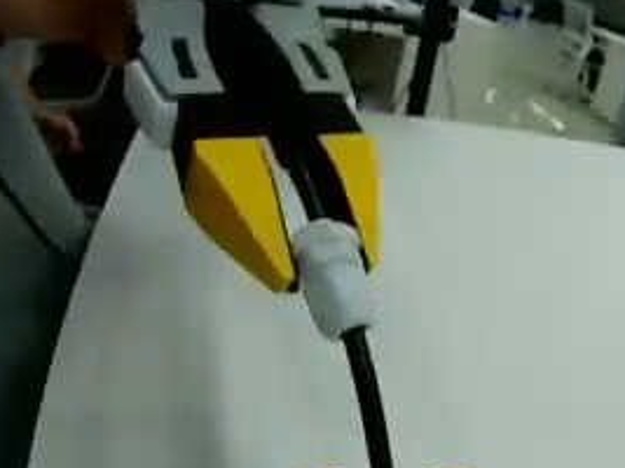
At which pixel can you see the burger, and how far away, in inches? I don't see the burger anywhere in the frame.
